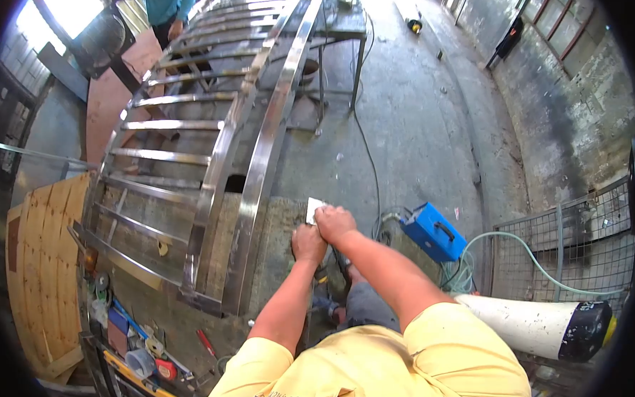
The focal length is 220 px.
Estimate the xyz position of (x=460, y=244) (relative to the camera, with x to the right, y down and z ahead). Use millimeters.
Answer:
(830, 278, 1062)

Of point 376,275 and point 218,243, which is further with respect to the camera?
point 218,243

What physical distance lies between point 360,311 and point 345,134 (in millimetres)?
1190

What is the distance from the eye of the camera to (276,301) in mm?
390

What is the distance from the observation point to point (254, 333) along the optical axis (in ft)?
1.08

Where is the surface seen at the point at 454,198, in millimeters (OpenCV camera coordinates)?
(996, 16, 1371)

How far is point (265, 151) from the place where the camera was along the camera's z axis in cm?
56.7

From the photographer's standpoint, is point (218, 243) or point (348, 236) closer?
point (348, 236)

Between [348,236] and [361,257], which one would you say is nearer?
[361,257]

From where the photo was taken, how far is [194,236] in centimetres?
53.4

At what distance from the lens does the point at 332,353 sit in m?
0.32

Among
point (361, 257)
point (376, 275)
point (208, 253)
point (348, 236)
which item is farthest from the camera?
point (208, 253)

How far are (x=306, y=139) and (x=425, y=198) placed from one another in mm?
906

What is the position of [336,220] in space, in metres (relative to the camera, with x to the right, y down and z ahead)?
(0.045, 0.052, 0.525)

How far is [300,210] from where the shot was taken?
61.8 cm

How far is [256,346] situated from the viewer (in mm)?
288

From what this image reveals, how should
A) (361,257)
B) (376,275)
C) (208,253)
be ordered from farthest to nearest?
(208,253) → (361,257) → (376,275)

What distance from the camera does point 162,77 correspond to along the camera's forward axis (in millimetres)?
1485

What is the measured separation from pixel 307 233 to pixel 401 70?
180.7cm

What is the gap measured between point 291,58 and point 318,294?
1.19 metres

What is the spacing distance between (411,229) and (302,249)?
966 mm

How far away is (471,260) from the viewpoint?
50.04 inches

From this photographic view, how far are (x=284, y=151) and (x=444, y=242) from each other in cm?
114.9
